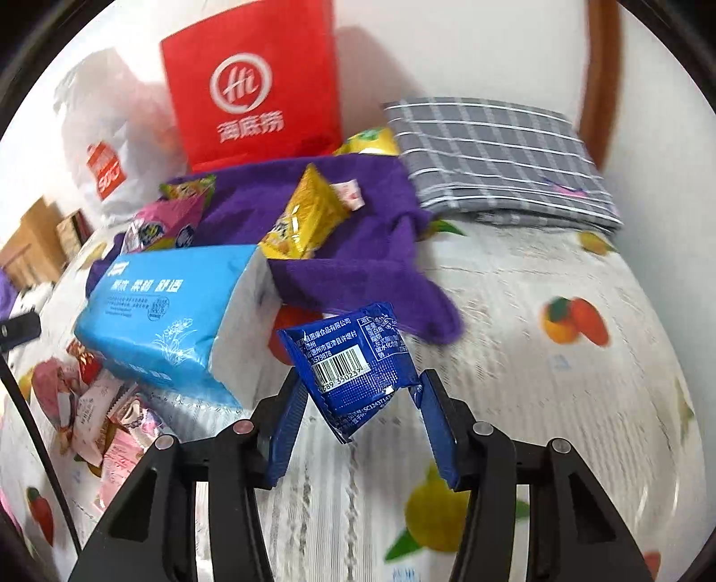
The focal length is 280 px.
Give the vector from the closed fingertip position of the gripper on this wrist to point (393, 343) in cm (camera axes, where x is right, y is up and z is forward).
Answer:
(1.2, 1.9, -0.5)

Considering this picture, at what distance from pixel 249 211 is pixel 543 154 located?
1.376ft

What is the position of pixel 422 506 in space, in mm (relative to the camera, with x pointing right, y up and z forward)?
(30, -103, 111)

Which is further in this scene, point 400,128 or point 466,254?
point 400,128

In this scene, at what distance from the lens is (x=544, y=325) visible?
0.591ft

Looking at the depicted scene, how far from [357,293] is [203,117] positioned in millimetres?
338

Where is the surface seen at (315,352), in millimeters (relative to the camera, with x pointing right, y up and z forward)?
(-20, -20, 114)

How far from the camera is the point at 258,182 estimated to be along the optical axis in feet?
1.07

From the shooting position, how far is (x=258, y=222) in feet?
0.90

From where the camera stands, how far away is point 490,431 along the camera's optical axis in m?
0.07

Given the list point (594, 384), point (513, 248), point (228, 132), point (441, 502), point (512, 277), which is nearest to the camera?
point (441, 502)

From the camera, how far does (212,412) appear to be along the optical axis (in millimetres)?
146

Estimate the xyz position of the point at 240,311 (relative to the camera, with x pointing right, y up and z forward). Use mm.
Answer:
(-68, -4, 141)

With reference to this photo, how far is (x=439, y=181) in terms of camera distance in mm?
251

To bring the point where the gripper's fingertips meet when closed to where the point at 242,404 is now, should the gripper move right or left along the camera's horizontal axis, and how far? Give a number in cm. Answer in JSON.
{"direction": "left", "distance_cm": 7.2}

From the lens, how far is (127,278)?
0.14m

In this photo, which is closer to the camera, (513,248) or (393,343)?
(393,343)

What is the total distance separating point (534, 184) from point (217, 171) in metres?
0.43

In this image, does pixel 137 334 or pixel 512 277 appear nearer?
pixel 137 334

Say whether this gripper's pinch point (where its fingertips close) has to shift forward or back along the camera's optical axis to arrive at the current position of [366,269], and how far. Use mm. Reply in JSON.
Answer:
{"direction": "forward", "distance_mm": 43}

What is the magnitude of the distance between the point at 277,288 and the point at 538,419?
0.648 feet

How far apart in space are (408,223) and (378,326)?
114 millimetres

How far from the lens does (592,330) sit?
17.4cm

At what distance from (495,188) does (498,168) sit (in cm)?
6.0

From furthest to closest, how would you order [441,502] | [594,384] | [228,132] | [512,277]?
[228,132] > [512,277] > [594,384] > [441,502]

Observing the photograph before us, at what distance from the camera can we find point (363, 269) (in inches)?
6.79

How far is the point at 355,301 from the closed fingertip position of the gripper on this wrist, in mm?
66
